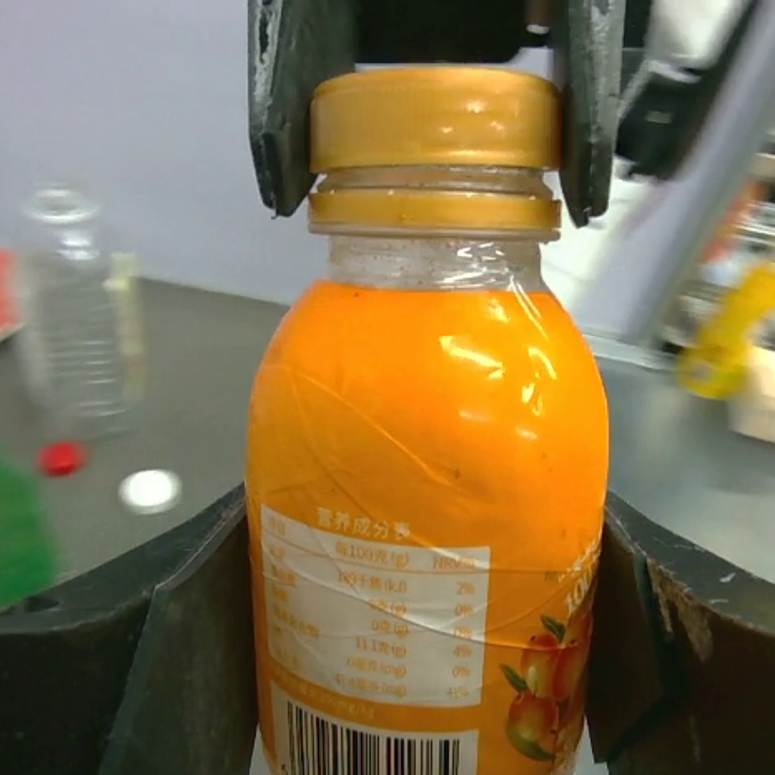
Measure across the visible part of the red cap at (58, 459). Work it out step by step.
Real size ≈ 3.8 cm
Opposite edges: (39, 459), (85, 459)
Apparent size = 85 − 39 = 46 px
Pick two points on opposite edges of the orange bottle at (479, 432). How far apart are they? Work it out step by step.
Real size ≈ 5.5 cm
Opposite edges: (250, 432), (607, 432)
Apparent size = 607 − 250 = 357 px
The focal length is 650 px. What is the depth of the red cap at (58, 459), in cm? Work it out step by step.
Distance = focal length × real size / apparent size = 650 × 3.8 / 46 = 53.7 cm
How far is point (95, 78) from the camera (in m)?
0.688
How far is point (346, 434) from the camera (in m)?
0.090
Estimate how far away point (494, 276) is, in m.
0.096
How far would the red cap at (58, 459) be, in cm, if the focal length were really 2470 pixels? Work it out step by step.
Distance = focal length × real size / apparent size = 2470 × 3.8 / 46 = 204.0 cm
